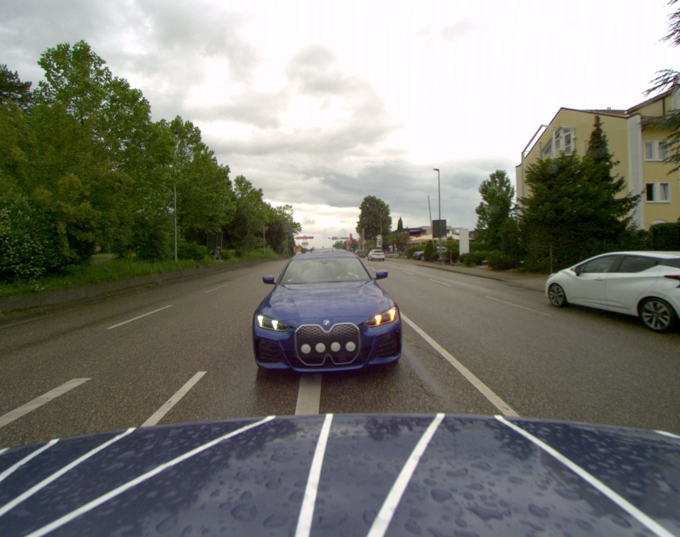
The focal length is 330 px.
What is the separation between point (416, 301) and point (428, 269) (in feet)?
49.3

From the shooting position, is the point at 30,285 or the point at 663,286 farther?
the point at 30,285

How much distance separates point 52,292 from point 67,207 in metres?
2.80

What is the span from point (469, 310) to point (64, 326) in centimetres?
1034

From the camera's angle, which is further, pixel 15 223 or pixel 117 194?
pixel 117 194

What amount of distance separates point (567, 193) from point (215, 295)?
16.0 m

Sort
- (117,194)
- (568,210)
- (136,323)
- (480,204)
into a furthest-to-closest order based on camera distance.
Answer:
(480,204), (568,210), (117,194), (136,323)

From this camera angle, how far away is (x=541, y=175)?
16.4 m

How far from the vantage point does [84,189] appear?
11019 millimetres

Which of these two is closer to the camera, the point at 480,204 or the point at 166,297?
the point at 166,297

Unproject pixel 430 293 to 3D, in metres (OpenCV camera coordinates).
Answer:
(3.17, 0.85, 11.77)

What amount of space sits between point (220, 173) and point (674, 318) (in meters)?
26.1

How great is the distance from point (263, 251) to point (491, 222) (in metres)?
32.8

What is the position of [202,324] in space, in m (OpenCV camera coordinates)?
(-3.24, 1.30, 7.69)

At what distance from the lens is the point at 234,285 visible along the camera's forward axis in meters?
16.3

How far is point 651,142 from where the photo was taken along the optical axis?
2515 cm

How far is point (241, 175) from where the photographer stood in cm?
4265

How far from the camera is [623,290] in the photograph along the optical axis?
6629 millimetres

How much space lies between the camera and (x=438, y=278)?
1738cm

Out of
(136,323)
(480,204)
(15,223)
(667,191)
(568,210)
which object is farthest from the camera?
(480,204)

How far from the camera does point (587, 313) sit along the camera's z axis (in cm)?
750

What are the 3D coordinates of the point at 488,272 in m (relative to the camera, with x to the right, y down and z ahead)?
(9.03, 0.18, 20.49)

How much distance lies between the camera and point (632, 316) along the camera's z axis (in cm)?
647
